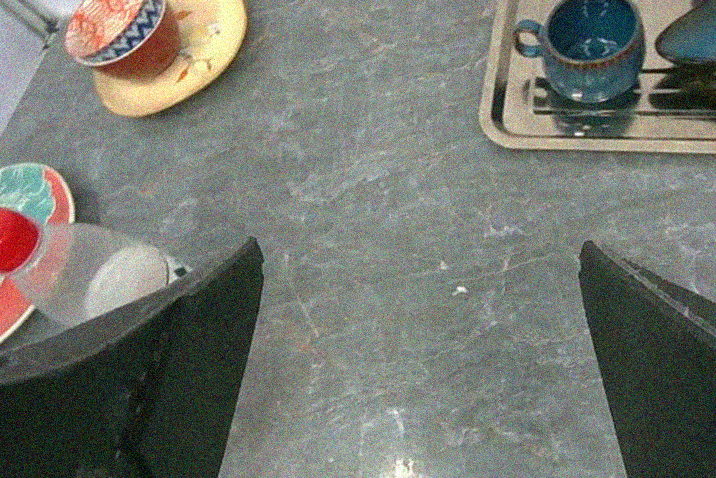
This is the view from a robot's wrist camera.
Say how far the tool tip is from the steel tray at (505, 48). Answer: 41.7 cm.
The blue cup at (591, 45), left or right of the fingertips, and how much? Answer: Right 14.9 cm.
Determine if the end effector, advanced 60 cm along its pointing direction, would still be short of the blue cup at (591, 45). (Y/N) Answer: N.
